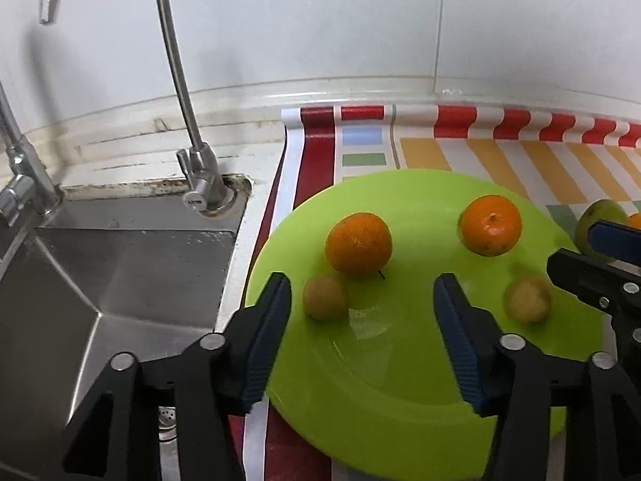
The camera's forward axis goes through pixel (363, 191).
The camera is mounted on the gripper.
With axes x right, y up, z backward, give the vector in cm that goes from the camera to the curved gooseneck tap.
-13.5, 12.7, -16.7
